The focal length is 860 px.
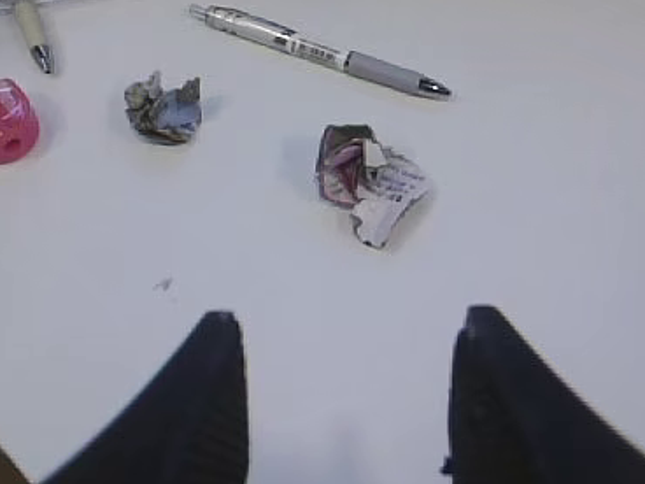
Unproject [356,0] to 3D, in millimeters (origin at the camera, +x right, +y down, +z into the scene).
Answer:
(19, -135, 470)

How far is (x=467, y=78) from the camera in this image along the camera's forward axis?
43.7cm

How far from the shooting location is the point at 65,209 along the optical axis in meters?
0.401

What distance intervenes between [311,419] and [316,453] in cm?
1.3

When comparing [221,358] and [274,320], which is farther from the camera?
[274,320]

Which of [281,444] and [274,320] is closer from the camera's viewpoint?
[281,444]

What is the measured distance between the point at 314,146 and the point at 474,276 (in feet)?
0.333

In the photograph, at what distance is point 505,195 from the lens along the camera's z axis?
1.305 feet

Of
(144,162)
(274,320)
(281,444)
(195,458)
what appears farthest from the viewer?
(144,162)

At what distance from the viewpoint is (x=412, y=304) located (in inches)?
14.56

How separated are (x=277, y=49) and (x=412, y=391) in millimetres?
198

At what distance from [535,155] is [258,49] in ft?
0.510

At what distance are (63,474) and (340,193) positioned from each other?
311mm

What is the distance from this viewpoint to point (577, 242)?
383mm

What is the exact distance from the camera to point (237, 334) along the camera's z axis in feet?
0.364

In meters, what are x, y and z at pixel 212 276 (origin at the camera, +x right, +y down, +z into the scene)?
(-0.048, 0.015, 0.380)

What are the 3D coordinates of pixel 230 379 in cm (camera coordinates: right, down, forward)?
(-1.1, 1.6, 10.3)

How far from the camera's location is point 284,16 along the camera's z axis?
18.30 inches

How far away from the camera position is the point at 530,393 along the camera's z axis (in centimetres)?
9.4

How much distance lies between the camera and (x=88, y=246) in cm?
39.1

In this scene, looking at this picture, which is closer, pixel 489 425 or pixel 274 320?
pixel 489 425

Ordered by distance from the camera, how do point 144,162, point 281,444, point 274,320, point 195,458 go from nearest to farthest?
1. point 195,458
2. point 281,444
3. point 274,320
4. point 144,162

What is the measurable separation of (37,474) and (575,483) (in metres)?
0.298
